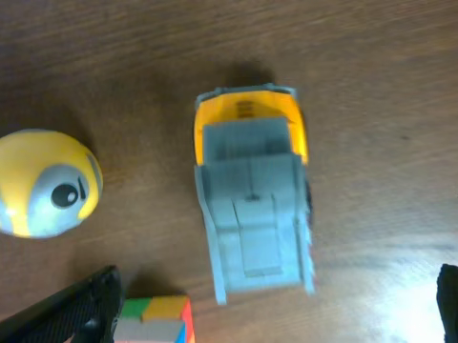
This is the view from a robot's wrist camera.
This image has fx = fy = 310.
hand lateral shift for the yellow ball: left 11.3 centimeters
the multicoloured cube L-R distance from jaws: left 7.1 centimeters
remaining stroke from fingertips to the multicoloured cube: 5.9 centimeters
TCP to the yellow ball along tool axis: 6.0 centimeters
